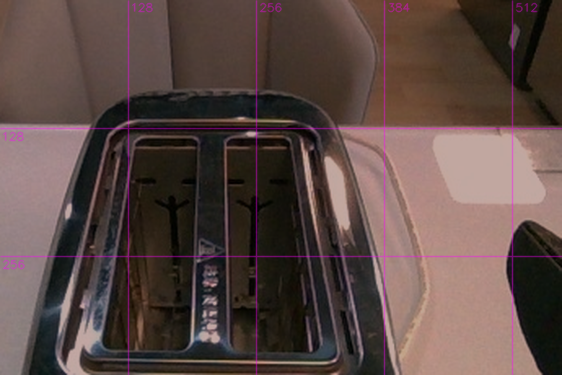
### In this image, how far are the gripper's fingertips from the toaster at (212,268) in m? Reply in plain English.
approx 0.21 meters

